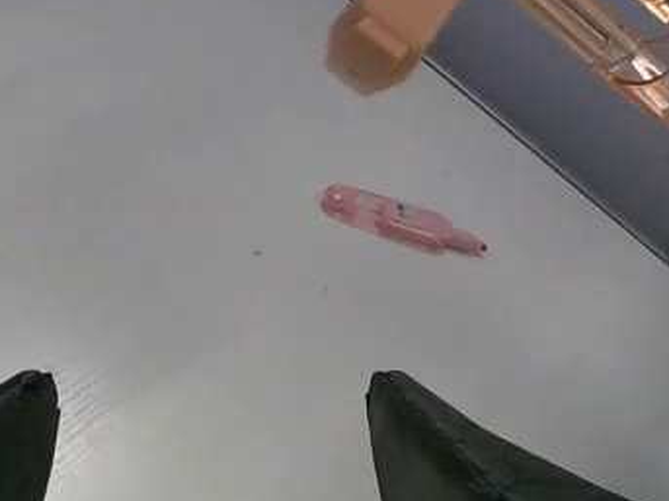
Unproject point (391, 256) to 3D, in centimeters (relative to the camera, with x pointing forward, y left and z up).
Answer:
(48.2, -3.4, -0.4)

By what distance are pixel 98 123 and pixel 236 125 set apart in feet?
0.310

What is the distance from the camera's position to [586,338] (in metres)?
0.517

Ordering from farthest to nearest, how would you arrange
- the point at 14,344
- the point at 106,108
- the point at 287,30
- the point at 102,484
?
the point at 287,30 > the point at 106,108 > the point at 14,344 > the point at 102,484

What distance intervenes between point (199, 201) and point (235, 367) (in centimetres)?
11.1

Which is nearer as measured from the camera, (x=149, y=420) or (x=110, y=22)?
(x=149, y=420)

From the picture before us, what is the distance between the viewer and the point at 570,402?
470 mm

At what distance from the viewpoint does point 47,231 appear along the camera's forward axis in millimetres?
374

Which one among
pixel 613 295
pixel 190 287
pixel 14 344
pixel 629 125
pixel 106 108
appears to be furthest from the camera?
pixel 629 125

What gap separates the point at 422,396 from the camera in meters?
0.126

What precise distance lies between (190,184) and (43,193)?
8.8cm

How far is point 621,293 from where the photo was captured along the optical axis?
0.571 m

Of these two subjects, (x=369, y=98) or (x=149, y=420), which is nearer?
(x=149, y=420)

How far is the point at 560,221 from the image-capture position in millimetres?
598

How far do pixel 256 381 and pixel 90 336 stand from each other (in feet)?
0.276

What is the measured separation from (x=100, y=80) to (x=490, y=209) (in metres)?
0.284

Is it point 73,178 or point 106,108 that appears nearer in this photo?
point 73,178

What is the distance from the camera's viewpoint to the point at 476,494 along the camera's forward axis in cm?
8.6

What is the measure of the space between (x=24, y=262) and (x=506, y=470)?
31.3cm

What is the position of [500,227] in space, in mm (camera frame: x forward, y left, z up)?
(557, -115, 16)

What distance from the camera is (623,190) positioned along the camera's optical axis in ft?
2.282

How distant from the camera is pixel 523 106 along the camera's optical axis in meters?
0.715

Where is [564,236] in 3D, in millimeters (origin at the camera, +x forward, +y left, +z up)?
(586, -167, 9)
